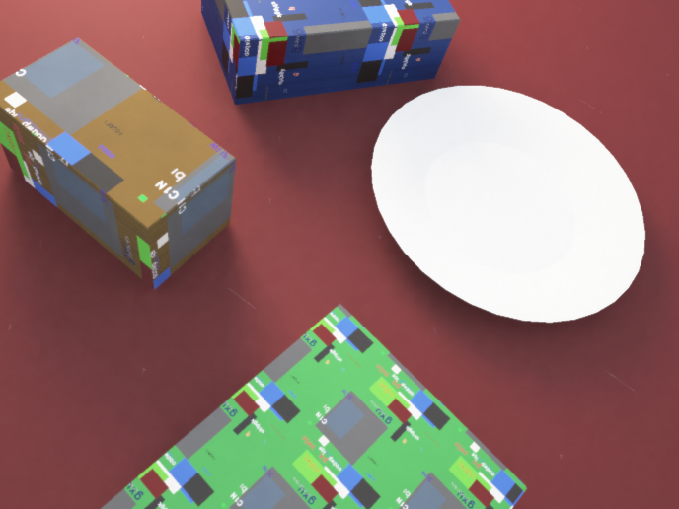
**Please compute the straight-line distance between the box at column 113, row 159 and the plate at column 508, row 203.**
About 294 mm.

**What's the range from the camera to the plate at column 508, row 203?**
About 492 mm.

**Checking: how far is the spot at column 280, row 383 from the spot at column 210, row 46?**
About 305 mm.

